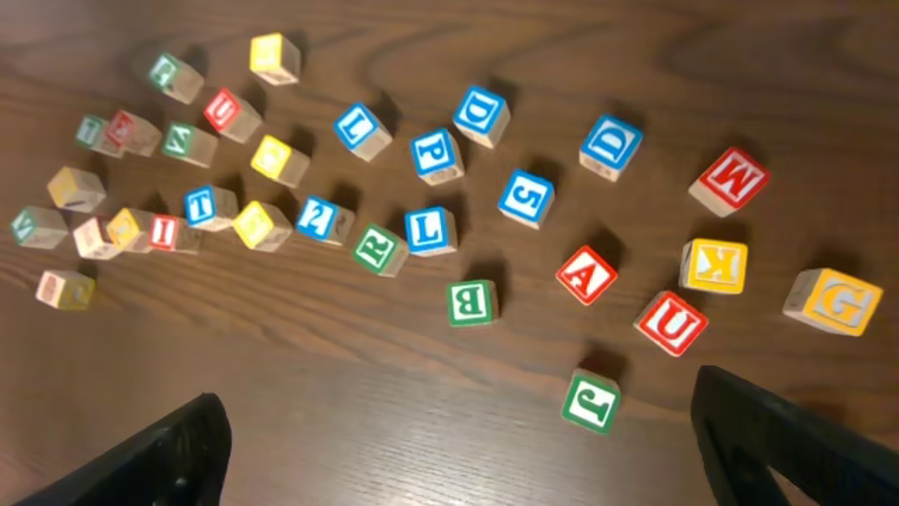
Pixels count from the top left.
Quick check: width of the wooden block located at (482, 117)? A rough figure will do.
4 cm
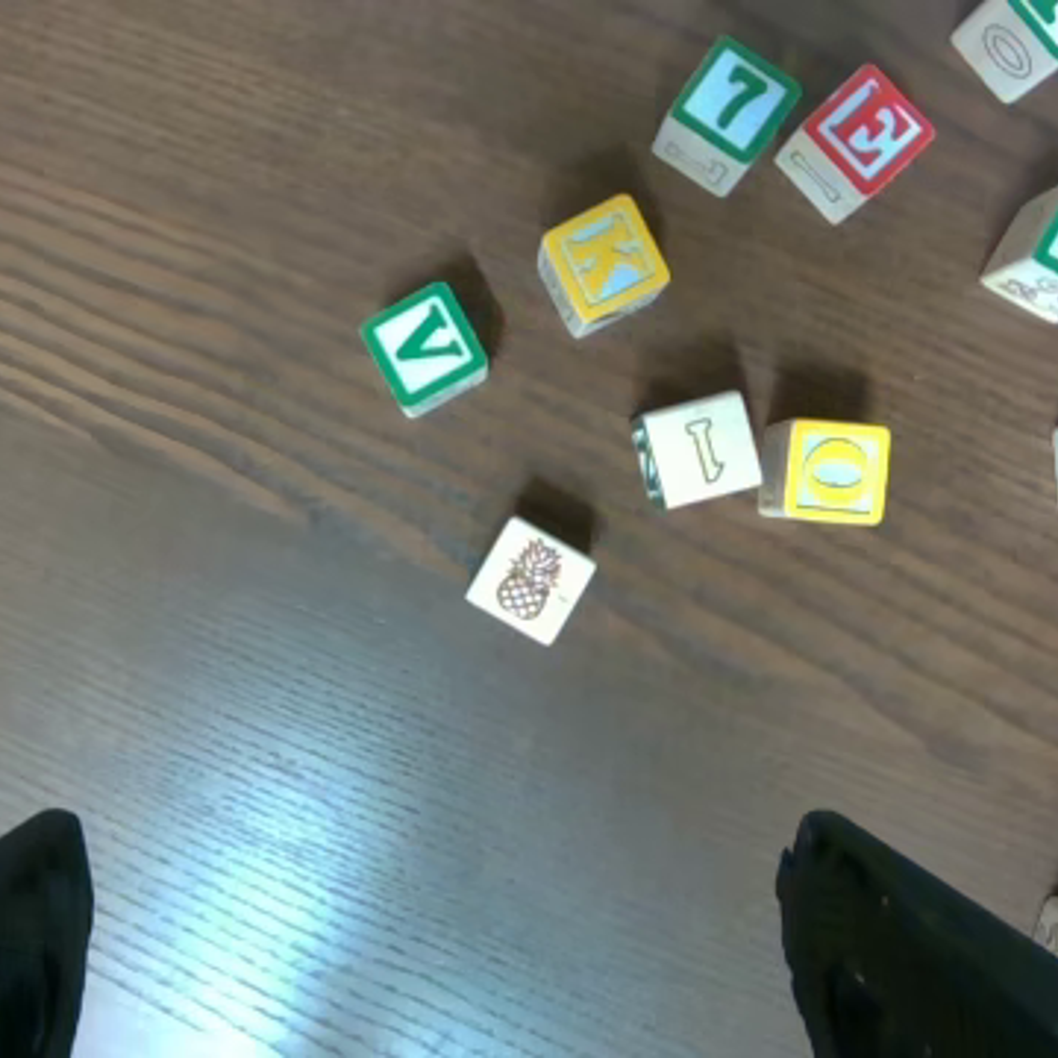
Quick check: width of the pale block located at (697, 451)? A rough figure will do.
3 cm
